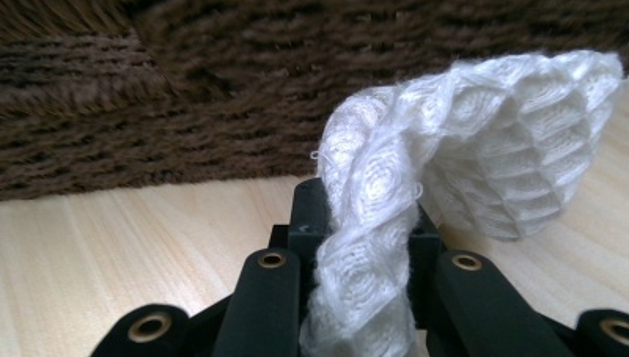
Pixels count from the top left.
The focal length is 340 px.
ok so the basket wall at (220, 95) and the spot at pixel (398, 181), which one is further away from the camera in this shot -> The basket wall at (220, 95)
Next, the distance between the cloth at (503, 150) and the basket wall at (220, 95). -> 9 centimeters
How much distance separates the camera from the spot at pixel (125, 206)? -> 17 centimeters
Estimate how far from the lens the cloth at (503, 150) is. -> 8 centimeters
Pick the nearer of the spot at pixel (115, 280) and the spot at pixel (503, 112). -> The spot at pixel (503, 112)
